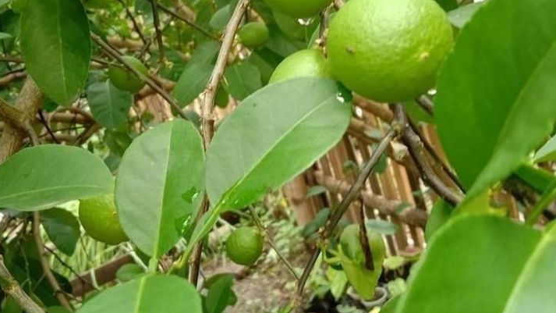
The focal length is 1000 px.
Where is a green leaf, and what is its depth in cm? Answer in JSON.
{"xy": [44, 179], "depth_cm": 49.6}
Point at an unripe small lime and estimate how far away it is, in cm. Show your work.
Pixel: (302, 66)
Edges: (270, 76), (327, 61)
Apparent size = sqrt((327 - 270)^2 + (76 - 61)^2) = 59 px
Real size: about 2.8 cm
Distance from the camera = focal length * real size / apparent size = 1000 * 2.8 / 59 = 47.5 cm
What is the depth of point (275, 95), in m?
0.432
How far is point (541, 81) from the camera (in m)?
0.352
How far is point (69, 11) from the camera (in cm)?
58.4
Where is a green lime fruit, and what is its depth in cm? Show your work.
Pixel: (389, 44)
Edges: (328, 58), (451, 30)
Apparent size = sqrt((451 - 328)^2 + (58 - 30)^2) = 126 px
Real size: about 5.3 cm
Distance from the camera = focal length * real size / apparent size = 1000 * 5.3 / 126 = 42.1 cm
